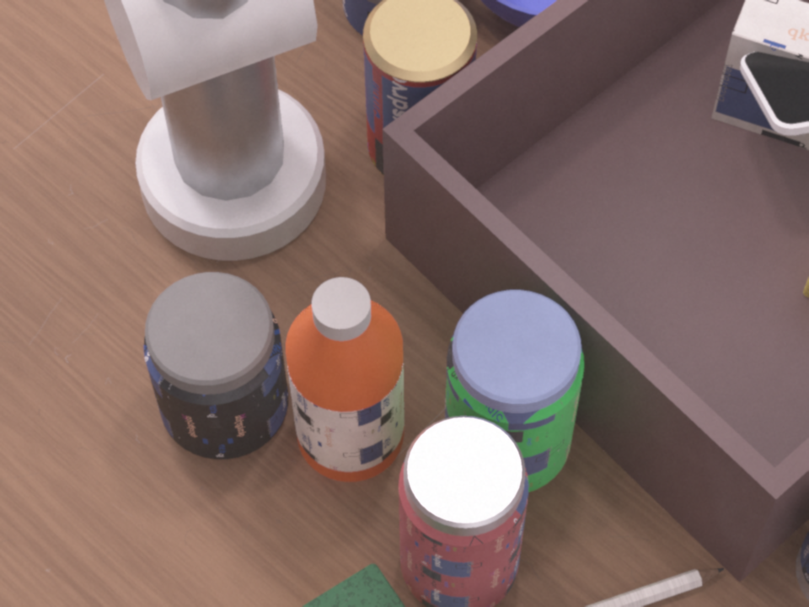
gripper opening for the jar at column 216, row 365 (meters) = 0.073
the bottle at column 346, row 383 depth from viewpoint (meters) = 0.970
